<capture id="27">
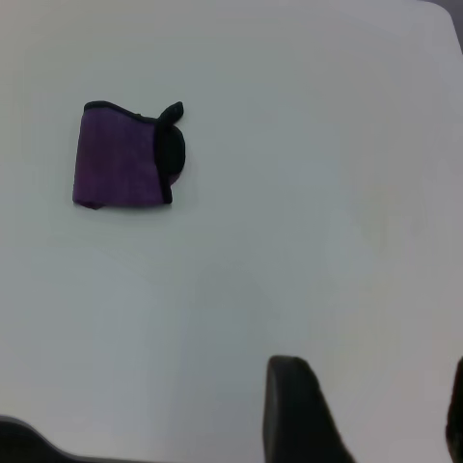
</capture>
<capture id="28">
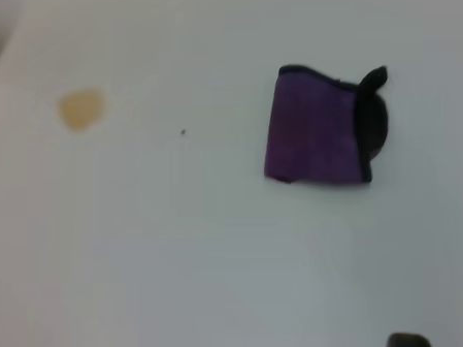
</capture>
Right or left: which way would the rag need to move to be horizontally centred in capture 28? left
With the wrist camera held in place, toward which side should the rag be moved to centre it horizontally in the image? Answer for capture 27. right
